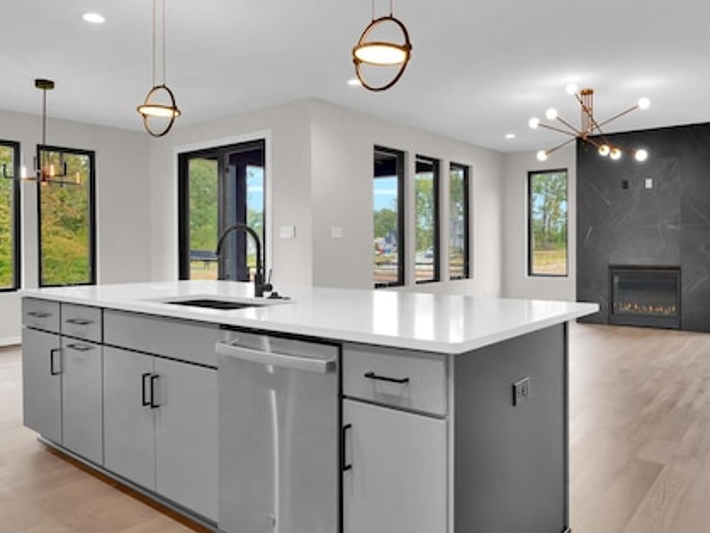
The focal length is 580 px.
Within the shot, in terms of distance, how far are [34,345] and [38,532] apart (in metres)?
1.23

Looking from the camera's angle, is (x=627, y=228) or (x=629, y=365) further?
(x=627, y=228)

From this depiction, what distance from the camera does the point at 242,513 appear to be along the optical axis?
2.15 meters

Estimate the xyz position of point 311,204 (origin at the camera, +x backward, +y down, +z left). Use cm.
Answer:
(-591, -63, 43)

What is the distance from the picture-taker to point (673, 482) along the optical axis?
8.87 feet

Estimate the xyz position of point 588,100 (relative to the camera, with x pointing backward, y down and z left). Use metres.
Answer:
(-5.84, -1.73, -2.43)

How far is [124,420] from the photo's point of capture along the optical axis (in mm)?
2710

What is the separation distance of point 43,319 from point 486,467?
2.61 meters

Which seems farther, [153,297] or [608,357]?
[608,357]

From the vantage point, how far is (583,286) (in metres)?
8.17

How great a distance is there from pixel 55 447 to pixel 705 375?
4.92m

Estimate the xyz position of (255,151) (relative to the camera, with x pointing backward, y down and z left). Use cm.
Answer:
(-724, -142, 121)

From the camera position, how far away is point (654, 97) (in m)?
5.80

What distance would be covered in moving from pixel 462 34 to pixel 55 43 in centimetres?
304

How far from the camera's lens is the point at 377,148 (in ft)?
23.0

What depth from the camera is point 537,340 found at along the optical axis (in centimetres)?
204

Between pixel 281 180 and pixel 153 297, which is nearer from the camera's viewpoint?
pixel 153 297

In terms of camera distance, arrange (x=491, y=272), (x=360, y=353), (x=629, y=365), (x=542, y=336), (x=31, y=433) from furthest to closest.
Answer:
(x=491, y=272) → (x=629, y=365) → (x=31, y=433) → (x=542, y=336) → (x=360, y=353)

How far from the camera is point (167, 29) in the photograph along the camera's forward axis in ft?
13.7

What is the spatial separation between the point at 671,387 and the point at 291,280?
3674 millimetres

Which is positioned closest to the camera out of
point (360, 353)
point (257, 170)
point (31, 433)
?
point (360, 353)

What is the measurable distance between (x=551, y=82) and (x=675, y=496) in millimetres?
3931

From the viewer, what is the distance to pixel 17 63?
16.3 ft
